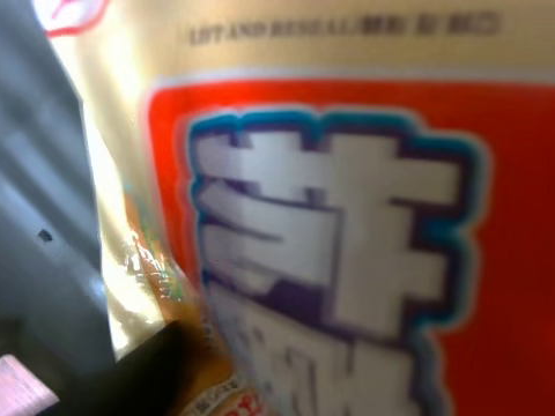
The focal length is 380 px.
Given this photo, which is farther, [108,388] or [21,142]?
[21,142]

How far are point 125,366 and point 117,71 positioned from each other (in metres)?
0.062

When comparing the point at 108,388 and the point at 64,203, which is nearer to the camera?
the point at 108,388

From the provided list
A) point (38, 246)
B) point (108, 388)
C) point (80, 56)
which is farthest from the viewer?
point (38, 246)

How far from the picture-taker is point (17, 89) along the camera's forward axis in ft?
0.312

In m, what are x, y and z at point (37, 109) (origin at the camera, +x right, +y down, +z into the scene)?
(-0.058, -0.024, 0.096)

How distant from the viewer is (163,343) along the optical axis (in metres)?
0.084

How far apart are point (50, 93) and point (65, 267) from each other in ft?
0.152

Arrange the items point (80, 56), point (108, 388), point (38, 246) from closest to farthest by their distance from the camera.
point (108, 388) → point (80, 56) → point (38, 246)

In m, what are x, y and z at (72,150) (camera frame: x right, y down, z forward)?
(-0.051, -0.014, 0.099)

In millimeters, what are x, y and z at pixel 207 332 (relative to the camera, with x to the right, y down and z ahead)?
(-15, 27, 84)

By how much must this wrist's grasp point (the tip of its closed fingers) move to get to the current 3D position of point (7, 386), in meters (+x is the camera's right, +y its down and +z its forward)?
(-0.073, 0.009, 0.002)

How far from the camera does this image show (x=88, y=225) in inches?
4.15

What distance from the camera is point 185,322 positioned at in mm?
87

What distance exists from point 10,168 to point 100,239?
28mm

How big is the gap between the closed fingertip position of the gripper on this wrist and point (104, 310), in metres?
0.058

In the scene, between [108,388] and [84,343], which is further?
[84,343]

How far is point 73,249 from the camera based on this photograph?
0.108 m

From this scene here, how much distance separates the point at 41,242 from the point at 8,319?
0.069 feet

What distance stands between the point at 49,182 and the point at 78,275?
0.027 metres

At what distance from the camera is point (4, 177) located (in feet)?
0.341

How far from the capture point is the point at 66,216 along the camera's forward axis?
105mm

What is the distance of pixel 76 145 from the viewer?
98 mm

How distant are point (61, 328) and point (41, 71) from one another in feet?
0.220

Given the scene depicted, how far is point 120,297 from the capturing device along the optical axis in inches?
4.04
